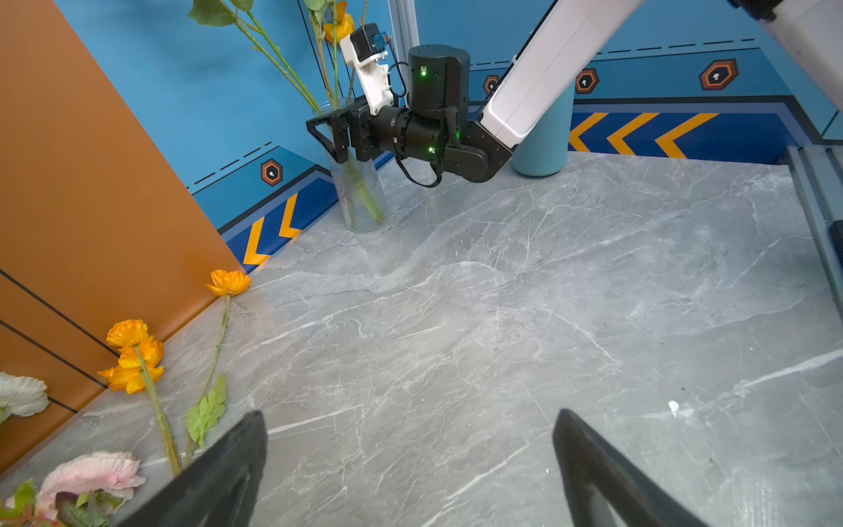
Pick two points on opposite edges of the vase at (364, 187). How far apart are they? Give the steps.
Physical size ≈ 7.8 cm
Endpoints: (338, 196), (380, 183)
Apparent size = √((380 - 338)² + (196 - 183)²) = 44 px
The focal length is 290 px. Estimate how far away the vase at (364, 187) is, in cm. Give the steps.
Depth = focal length · physical size / apparent size = 290 · 7.8 / 44 = 51.4 cm
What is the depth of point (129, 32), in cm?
36.7
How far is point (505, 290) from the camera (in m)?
0.390
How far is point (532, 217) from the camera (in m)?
0.488
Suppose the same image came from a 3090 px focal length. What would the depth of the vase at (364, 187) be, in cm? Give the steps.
Depth = focal length · physical size / apparent size = 3090 · 7.8 / 44 = 547.8 cm
